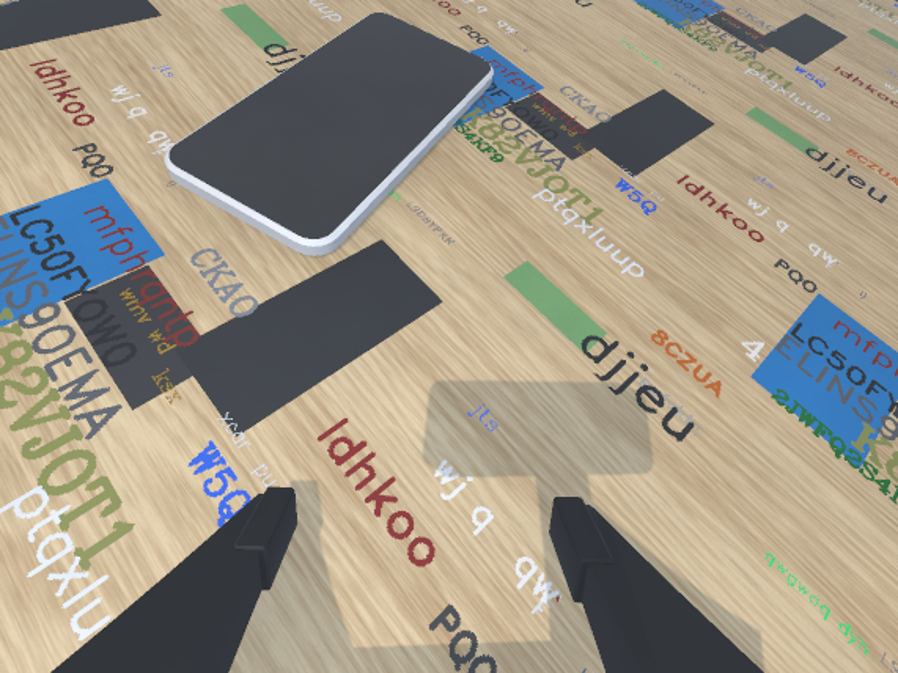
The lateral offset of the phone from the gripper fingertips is 4.0 cm left.
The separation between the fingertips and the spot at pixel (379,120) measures 16.3 cm.
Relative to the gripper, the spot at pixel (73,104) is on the left.
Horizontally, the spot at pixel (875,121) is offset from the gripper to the right.
